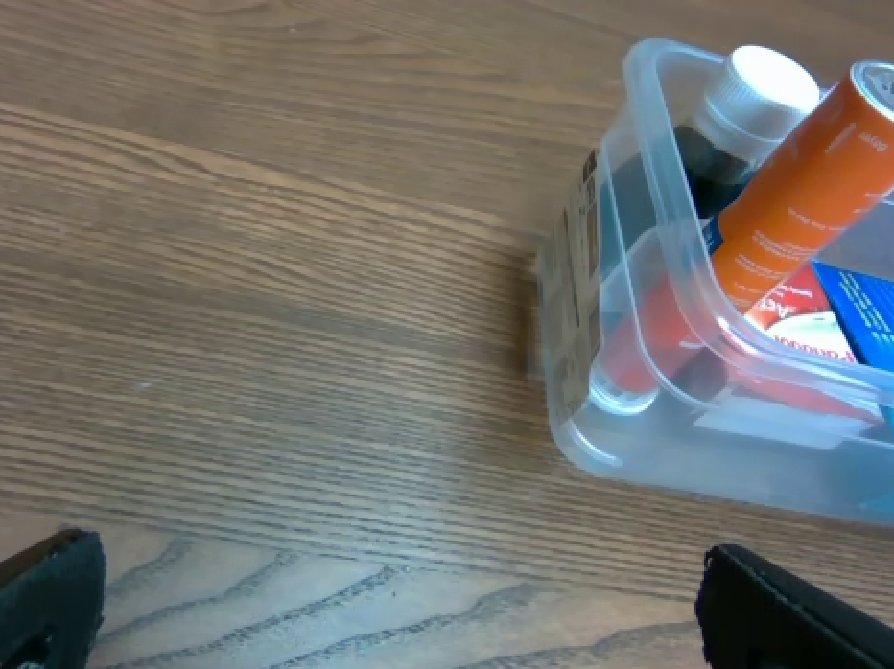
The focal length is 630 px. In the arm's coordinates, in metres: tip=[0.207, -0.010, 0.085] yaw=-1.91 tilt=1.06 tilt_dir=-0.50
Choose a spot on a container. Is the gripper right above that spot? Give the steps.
Container: at (710, 439)
Spot straight below the gripper: (298, 649)
Gap right in the image ≈ 0.114 m
Gap up in the image ≈ 0.057 m
Image right, in the arm's axes = (cos(yaw), sin(yaw)) = (cos(-1.91), sin(-1.91)) = (-0.333, -0.943)
Image up, in the arm's axes = (-sin(yaw), cos(yaw)) = (0.943, -0.333)
Move = gap right · image right + gap up · image up = 0.114 · (-0.333, -0.943) + 0.057 · (0.943, -0.333) = (0.016, -0.126) m
Goal = tip + move = (0.207, -0.010) + (0.016, -0.126) = (0.223, -0.136) m
Length of the move = √(0.016² + (-0.126)²) = 0.127 m
Lined up (within 0.02 m)? 0.127 ≥ 0.02, so no
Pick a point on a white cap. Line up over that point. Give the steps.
White cap: at (762, 96)
Spot straight below the gripper: (298, 649)
Gap right in the image ≈ 0.105 m
Gap up in the image ≈ 0.137 m
Image right, in the arm's axes = (cos(yaw), sin(yaw)) = (cos(-1.91), sin(-1.91)) = (-0.333, -0.943)
Image up, in the arm's axes = (-sin(yaw), cos(yaw)) = (0.943, -0.333)
Move = gap right · image right + gap up · image up = 0.105 · (-0.333, -0.943) + 0.137 · (0.943, -0.333) = (0.094, -0.145) m
Goal = tip + move = (0.207, -0.010) + (0.094, -0.145) = (0.301, -0.155) m
Length of the move = √(0.094² + (-0.145)²) = 0.173 m
Already lined up (within 0.02 m)? 0.173 ≥ 0.02, so no
